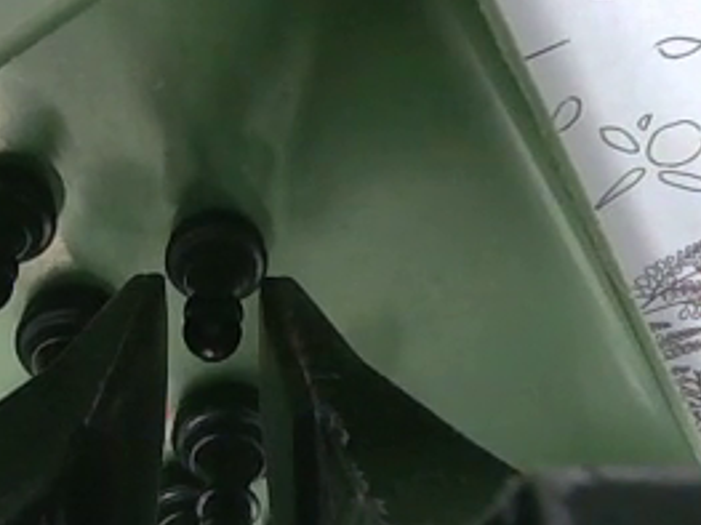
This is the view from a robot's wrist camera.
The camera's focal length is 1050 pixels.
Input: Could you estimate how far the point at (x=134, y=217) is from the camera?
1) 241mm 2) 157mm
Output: 2
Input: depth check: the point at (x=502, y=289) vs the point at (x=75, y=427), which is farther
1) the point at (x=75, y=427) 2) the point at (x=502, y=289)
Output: 2
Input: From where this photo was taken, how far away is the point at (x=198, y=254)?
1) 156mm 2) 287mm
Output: 1
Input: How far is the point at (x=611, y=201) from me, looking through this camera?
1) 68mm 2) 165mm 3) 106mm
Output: 2
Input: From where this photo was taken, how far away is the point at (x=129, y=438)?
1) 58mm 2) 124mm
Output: 2
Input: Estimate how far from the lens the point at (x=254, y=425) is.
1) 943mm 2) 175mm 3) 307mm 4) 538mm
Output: 2
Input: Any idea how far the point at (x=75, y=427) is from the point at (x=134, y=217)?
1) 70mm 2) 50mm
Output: 1
